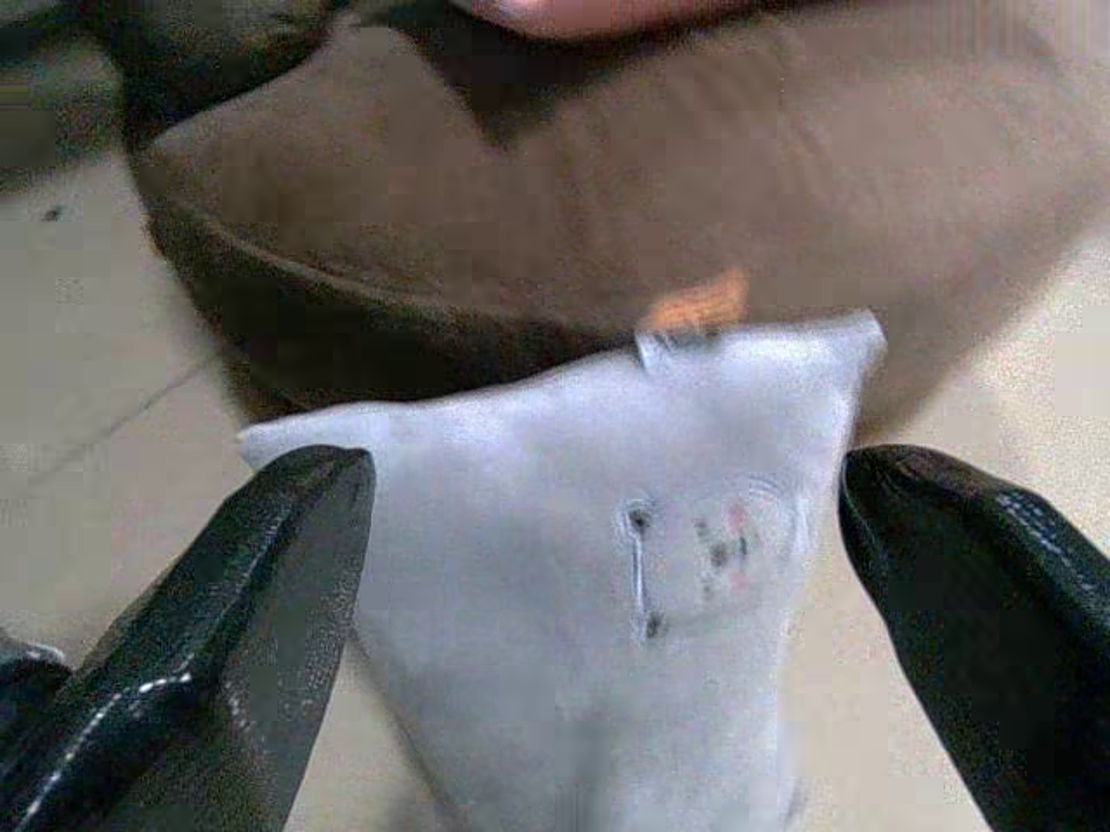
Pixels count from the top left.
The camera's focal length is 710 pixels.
- Tell me the actual length of the orange tag. Report lengths in cm. Round it.
- Around 6 centimeters
